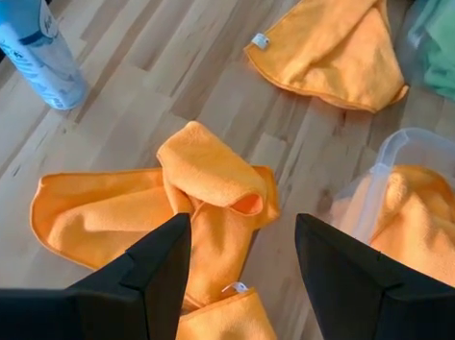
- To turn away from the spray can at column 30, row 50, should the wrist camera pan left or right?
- right
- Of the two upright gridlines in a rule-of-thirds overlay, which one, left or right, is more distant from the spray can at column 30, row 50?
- right
